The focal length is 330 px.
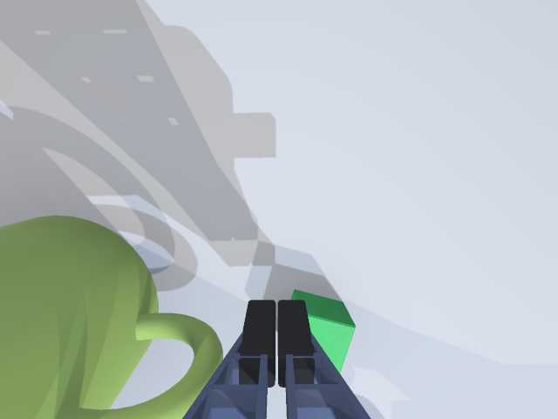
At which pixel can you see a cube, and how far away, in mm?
(329,325), 134 mm

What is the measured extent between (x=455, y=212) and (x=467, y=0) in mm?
91

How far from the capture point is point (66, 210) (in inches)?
5.85

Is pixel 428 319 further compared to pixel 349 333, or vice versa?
pixel 428 319

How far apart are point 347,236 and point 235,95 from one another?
0.264ft

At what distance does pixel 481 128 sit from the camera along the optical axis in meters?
0.149

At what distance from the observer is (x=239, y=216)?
151 millimetres

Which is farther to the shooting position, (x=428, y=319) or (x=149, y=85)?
(x=428, y=319)

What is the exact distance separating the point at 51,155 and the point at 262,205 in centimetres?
9.4

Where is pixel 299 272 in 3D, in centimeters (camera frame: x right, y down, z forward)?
(1.0, 3.0, 15.6)

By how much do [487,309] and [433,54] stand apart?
0.401ft

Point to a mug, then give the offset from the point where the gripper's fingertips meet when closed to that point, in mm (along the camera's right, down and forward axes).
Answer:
(85, 325), offset (-58, -5, -29)

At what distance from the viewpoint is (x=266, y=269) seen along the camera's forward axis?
0.156 m

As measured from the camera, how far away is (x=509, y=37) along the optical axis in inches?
5.64

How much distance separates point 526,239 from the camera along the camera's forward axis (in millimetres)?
157

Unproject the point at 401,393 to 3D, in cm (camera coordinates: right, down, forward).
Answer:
(6.2, 9.3, 16.8)

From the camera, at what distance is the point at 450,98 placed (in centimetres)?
14.6

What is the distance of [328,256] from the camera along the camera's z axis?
156 mm
